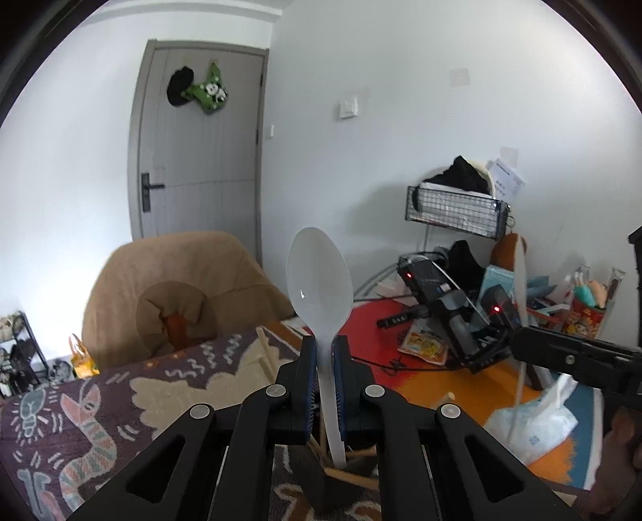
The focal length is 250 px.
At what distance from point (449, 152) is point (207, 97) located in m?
1.323

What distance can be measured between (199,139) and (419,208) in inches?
53.88

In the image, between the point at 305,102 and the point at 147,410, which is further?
the point at 305,102

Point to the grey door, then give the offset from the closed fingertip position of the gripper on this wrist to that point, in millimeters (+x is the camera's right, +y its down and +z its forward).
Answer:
(197, 140), offset (-771, -885, 1069)

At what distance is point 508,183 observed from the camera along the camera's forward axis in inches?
19.05

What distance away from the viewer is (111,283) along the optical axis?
0.437 metres

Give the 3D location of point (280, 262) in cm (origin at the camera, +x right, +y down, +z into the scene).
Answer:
(-27.1, -10.2, 155.3)

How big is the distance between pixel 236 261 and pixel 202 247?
0.097 metres

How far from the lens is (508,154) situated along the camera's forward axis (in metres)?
0.459

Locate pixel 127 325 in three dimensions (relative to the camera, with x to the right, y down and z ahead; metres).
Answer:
(-0.469, 0.112, 0.450)

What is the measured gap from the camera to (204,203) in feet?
4.569

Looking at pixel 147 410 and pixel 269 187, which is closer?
pixel 147 410

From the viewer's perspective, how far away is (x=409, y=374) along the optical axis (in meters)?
0.366

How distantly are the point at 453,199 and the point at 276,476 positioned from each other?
2.014 ft

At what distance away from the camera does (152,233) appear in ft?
4.012

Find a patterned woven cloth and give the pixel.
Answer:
(120,404)

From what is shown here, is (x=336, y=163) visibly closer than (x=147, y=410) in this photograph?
No

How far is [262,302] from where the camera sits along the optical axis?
536 mm

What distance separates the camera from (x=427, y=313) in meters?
0.402
